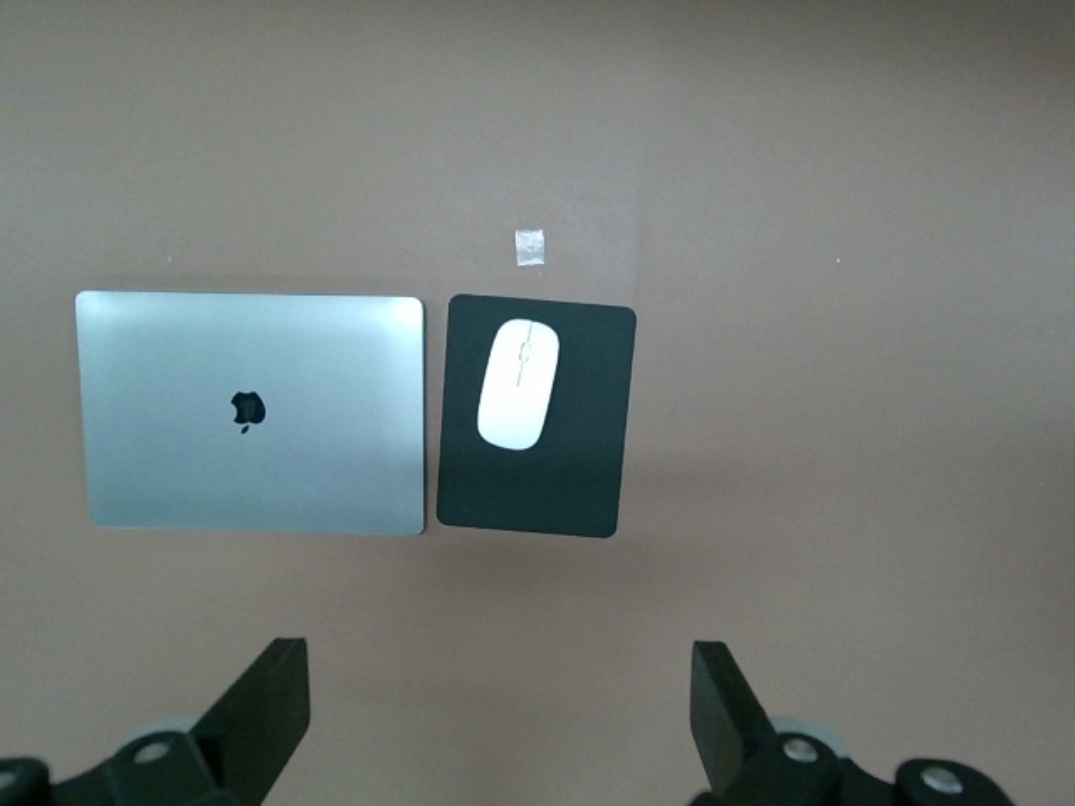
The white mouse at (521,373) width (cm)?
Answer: 5.9 centimeters
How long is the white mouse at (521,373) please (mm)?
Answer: 114 millimeters
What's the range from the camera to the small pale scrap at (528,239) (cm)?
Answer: 55.6 centimeters
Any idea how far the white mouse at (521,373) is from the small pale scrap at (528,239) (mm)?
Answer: 115 millimeters
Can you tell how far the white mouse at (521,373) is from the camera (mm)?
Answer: 571 millimeters
